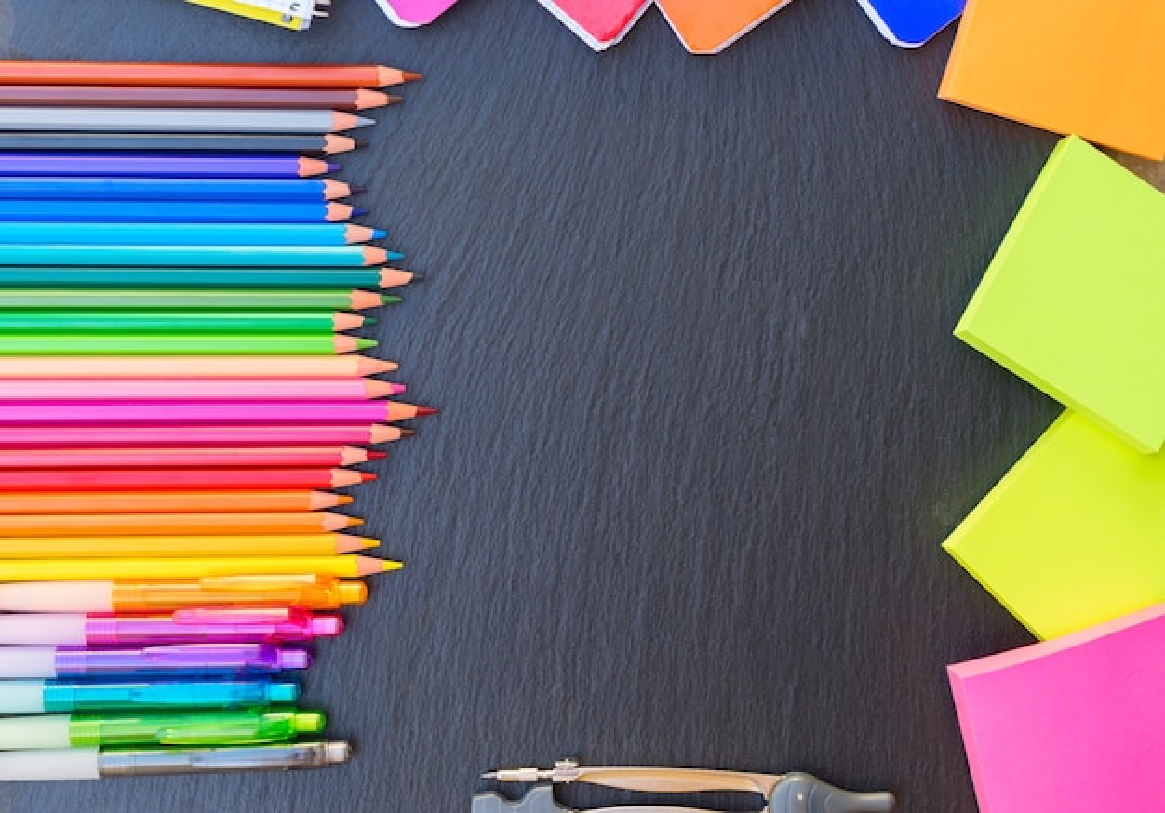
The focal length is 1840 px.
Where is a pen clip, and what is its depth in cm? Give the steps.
Pixel: (239, 614)
Edges: (170, 616), (306, 614)
Apparent size = √((306 − 170)² + (616 − 614)²) = 136 px
Real size ≈ 4.4 cm
Distance from the camera = focal length × real size / apparent size = 1840 × 4.4 / 136 = 59.5 cm
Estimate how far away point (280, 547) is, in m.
0.60
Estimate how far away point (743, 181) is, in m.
0.62
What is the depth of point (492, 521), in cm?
61.4
